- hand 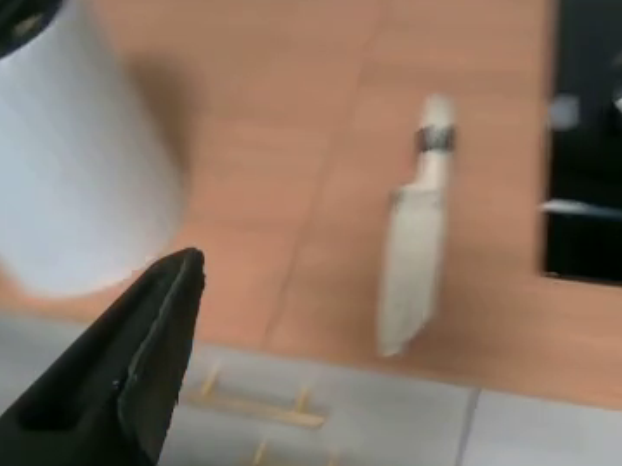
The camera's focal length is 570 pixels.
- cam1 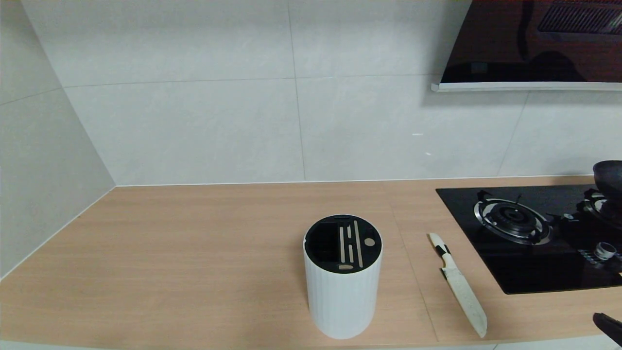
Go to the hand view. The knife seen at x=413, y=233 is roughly 4.4 centimeters across.
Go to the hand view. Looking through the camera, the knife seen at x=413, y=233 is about 45.2 centimeters away.
